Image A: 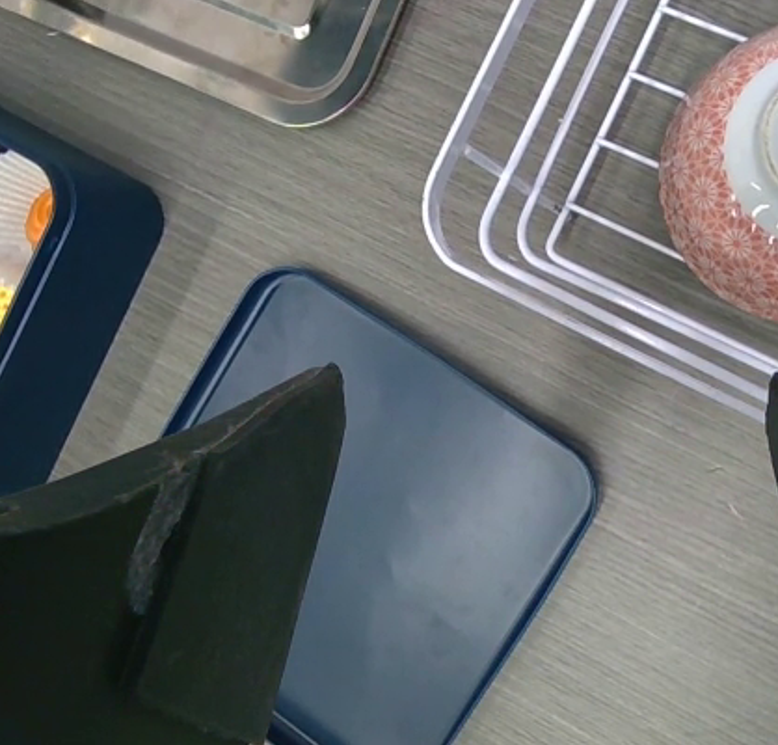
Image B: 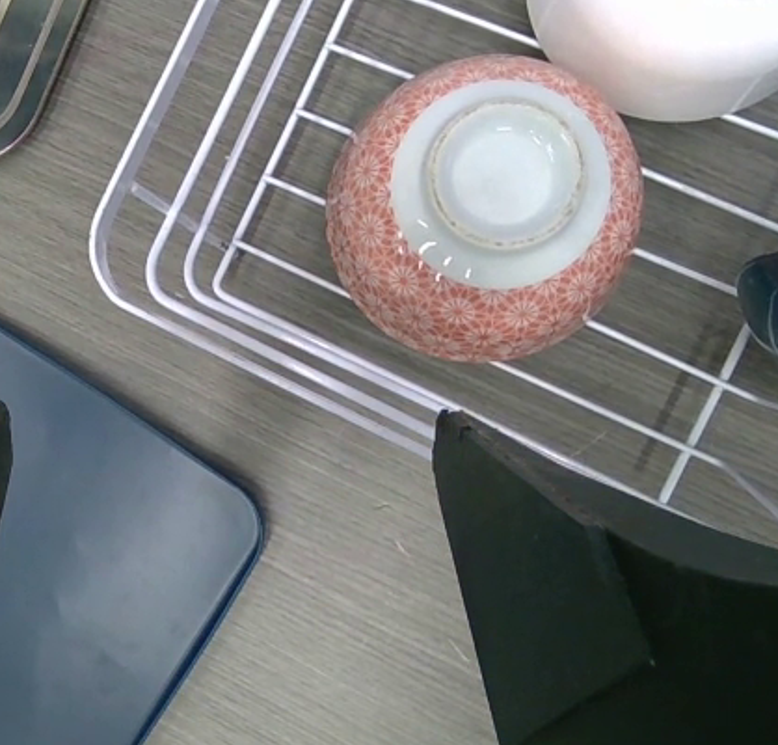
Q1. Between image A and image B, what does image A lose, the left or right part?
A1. right

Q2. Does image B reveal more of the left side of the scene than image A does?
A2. no

